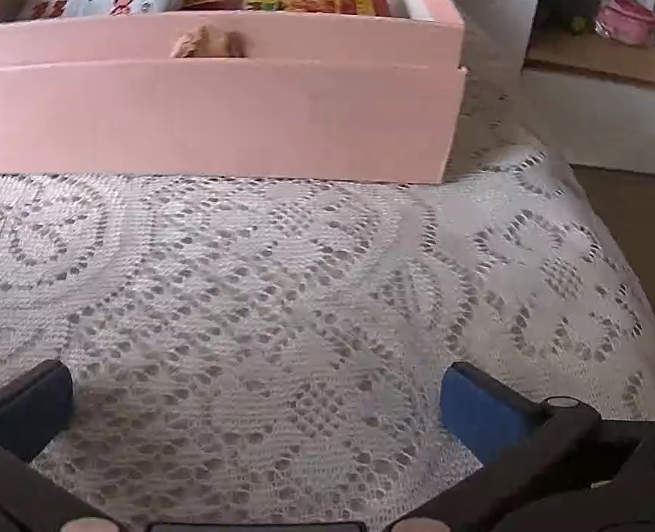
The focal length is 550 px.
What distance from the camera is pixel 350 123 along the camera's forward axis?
0.197 m

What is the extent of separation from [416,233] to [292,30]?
0.082 meters

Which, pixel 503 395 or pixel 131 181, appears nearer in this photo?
pixel 503 395

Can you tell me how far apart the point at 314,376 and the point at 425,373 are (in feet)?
0.105

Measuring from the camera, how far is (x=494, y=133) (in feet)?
0.812

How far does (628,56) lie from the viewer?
41.00 inches

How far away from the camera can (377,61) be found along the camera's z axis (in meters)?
0.182

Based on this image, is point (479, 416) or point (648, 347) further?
point (648, 347)

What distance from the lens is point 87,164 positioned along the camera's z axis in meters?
0.204

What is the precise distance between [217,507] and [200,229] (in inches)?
3.84

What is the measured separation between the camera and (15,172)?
0.204 metres

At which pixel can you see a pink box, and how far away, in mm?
[203,111], 190 mm

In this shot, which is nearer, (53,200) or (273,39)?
(273,39)

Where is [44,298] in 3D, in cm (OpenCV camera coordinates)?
(-9.0, 1.1, 16.5)

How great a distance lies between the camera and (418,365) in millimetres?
161

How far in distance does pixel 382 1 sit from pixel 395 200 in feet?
0.362

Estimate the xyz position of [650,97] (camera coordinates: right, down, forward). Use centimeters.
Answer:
(70.5, -34.3, 102.7)

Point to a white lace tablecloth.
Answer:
(248, 270)

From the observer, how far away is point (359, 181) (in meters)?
0.215
